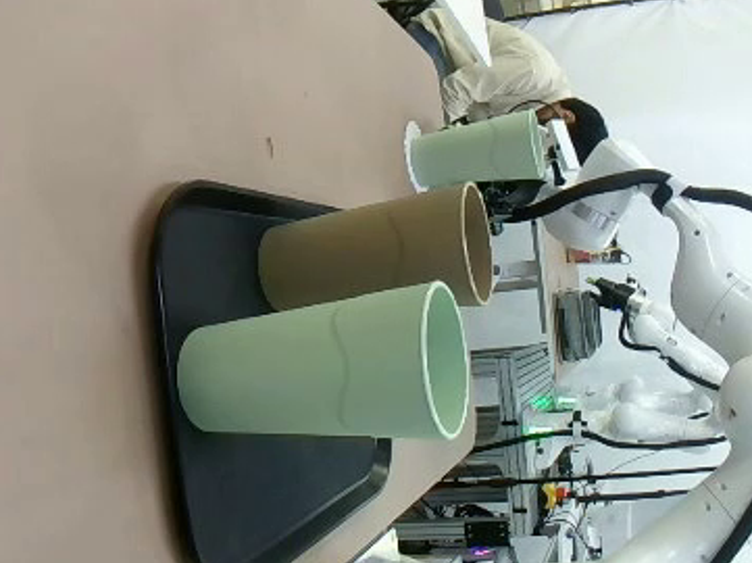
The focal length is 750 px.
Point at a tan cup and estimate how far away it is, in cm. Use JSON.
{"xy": [428, 236], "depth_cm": 48.4}
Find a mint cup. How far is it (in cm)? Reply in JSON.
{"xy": [371, 365], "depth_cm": 38.5}
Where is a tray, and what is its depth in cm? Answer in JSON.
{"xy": [261, 497], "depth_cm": 51.6}
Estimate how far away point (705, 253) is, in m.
0.998
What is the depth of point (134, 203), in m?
0.410
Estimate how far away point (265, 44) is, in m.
0.570
